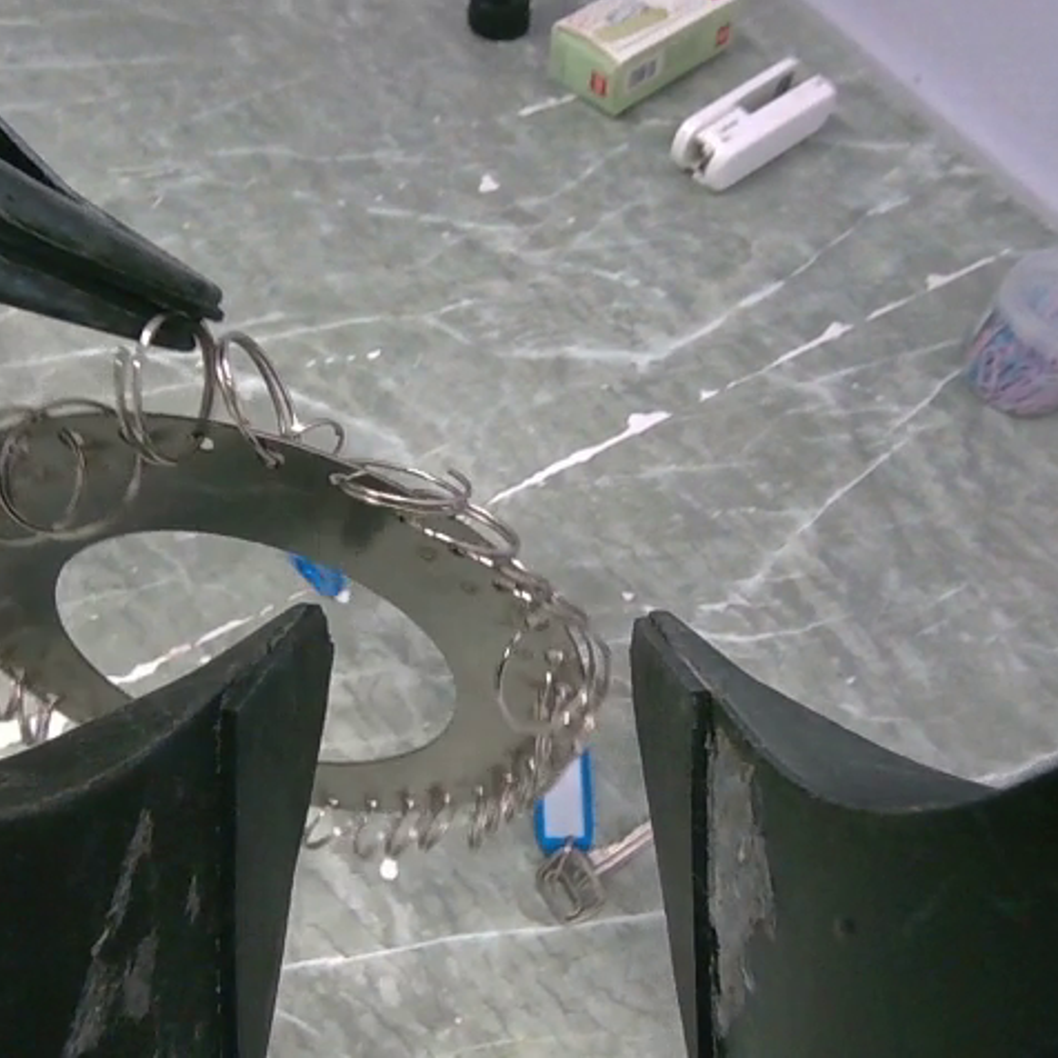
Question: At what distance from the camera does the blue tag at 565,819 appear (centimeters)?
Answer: 32.7

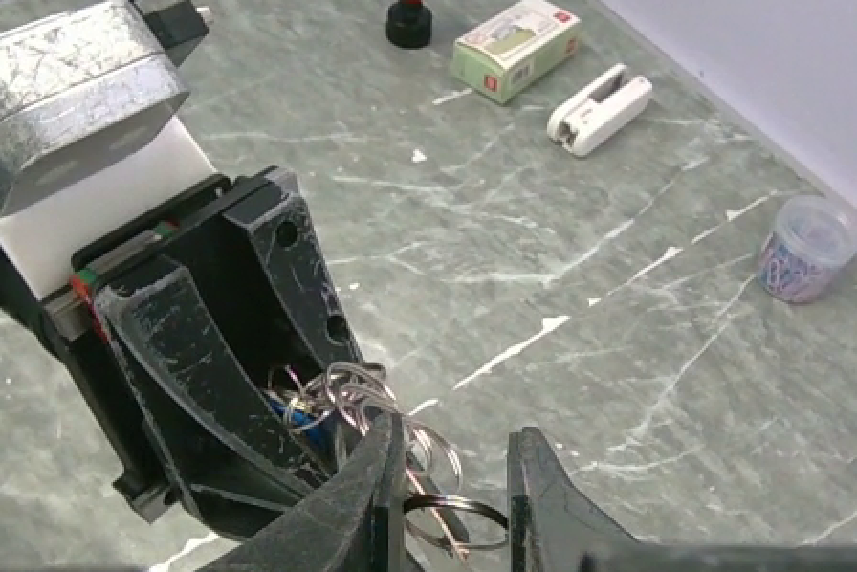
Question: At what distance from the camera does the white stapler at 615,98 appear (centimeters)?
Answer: 61.3

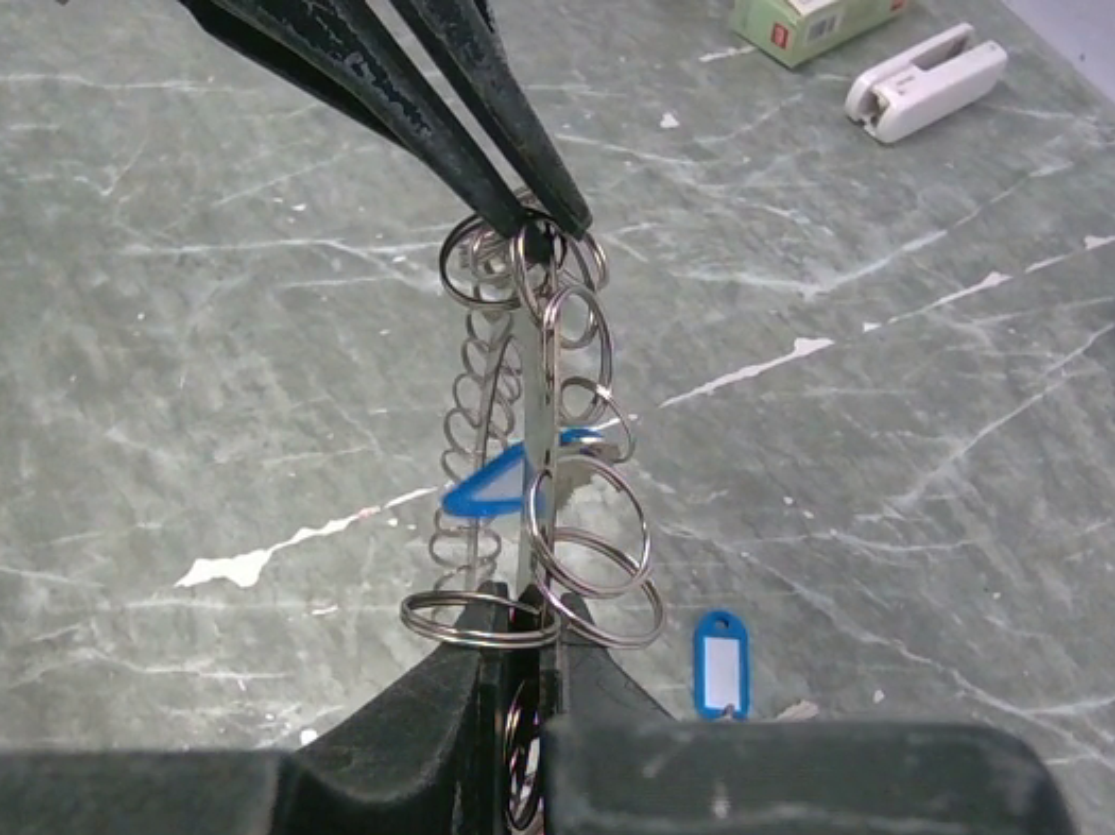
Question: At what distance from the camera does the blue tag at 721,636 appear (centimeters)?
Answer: 34.4

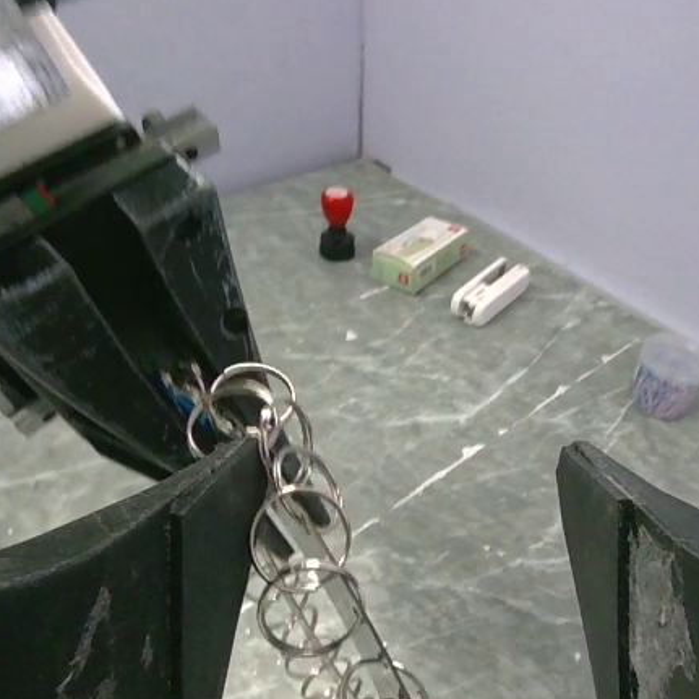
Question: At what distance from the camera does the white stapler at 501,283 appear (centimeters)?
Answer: 66.6

